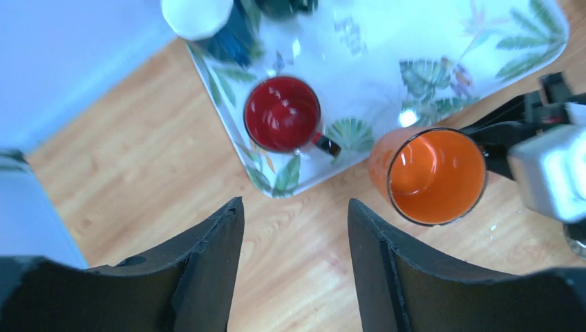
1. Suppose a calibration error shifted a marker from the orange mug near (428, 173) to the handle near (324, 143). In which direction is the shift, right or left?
Left.
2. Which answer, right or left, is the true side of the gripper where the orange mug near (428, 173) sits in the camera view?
Right.
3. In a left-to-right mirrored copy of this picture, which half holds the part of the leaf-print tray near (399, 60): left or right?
Left.
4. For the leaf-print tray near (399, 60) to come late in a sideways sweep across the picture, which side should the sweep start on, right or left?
Left.
